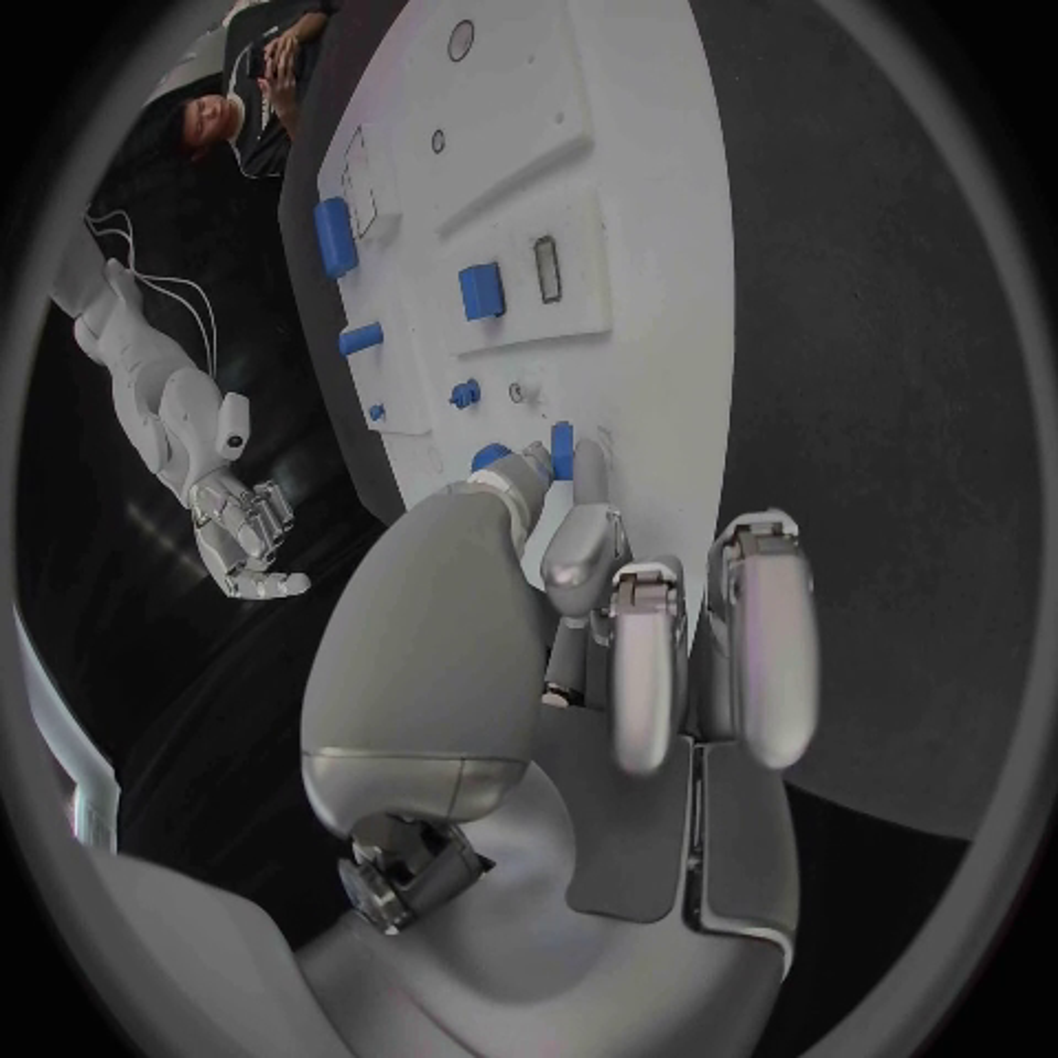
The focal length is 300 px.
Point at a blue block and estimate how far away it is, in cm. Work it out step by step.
Position in the image: (483, 292)
Endpoints: (477, 265), (486, 317)
Apparent size = √((486 - 477)² + (317 - 265)²) = 53 px
Physical size ≈ 2.2 cm
Depth = focal length × physical size / apparent size = 300 × 2.2 / 53 = 12.5 cm
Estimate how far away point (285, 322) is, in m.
0.694
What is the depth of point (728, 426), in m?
0.107
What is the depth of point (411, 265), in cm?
18.0
